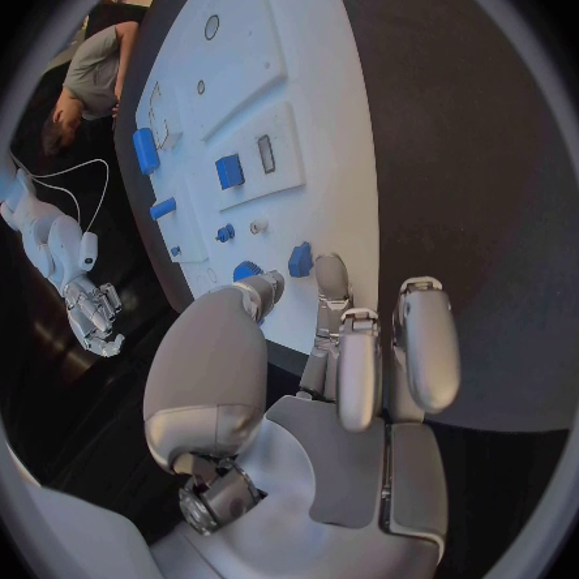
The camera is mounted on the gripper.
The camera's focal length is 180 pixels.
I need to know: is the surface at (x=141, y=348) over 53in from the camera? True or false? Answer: False
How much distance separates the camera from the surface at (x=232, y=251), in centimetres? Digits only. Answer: 21.2
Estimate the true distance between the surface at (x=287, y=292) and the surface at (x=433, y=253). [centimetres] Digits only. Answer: 13.7
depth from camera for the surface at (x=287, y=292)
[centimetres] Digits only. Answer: 18.9
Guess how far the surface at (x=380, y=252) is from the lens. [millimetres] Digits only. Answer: 115
